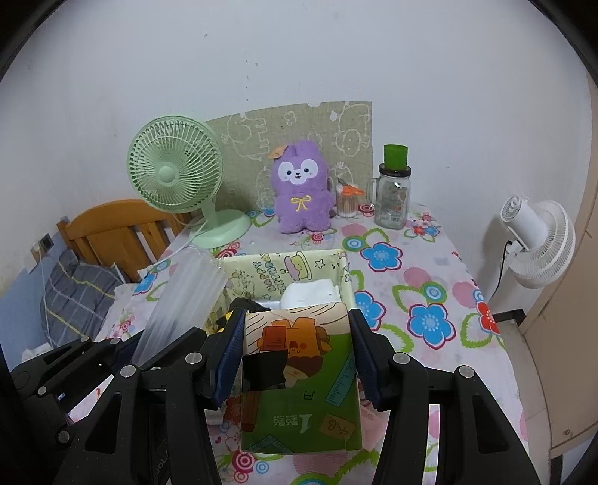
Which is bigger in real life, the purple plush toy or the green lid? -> the purple plush toy
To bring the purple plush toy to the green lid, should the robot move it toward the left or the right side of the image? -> right
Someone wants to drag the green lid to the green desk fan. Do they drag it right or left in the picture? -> left
